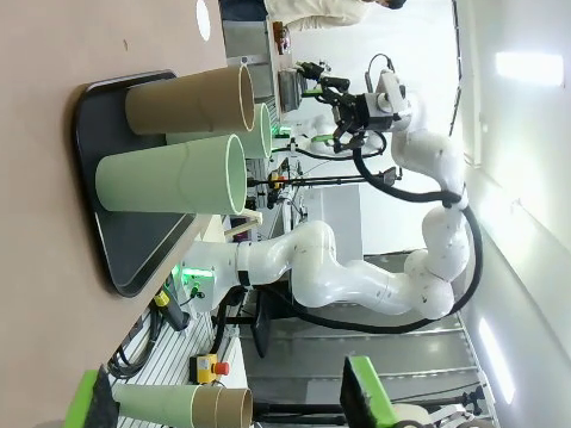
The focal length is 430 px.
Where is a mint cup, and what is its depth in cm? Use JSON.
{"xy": [198, 175], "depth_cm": 41.6}
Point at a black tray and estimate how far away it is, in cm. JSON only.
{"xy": [135, 241], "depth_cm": 59.5}
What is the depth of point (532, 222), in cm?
248.3
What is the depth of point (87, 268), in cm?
45.3
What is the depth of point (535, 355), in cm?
239.7
